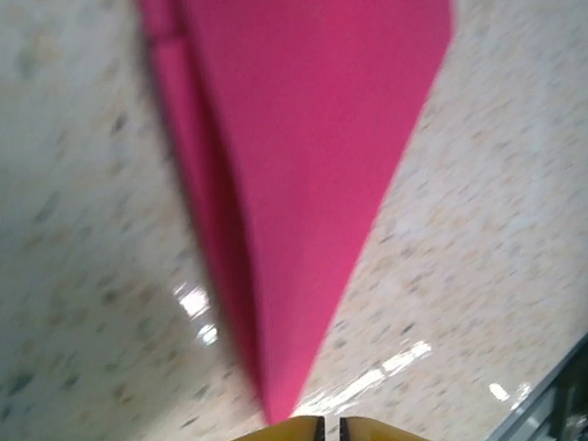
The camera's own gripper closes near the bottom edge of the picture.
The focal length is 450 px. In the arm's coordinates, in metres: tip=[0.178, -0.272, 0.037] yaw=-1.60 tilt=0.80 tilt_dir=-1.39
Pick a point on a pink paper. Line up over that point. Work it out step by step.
Pink paper: at (294, 93)
Spot straight below the gripper: (254, 384)
Offset right in the image: about 0.015 m
Offset up in the image: about 0.068 m
Image right, in the arm's axes = (cos(yaw), sin(yaw)) = (cos(-1.60), sin(-1.60)) = (-0.029, -1.000)
Image up, in the arm's axes = (-sin(yaw), cos(yaw)) = (1.000, -0.029)
Move = offset right * image right + offset up * image up = 0.015 * (-0.029, -1.000) + 0.068 * (1.000, -0.029) = (0.068, -0.017) m
Target = tip + move = (0.178, -0.272) + (0.068, -0.017) = (0.246, -0.289) m
Distance to move = sqrt(0.068^2 + (-0.017)^2) = 0.070 m
Lined up to begin with (within 0.02 m)? 0.070 >= 0.02, so no
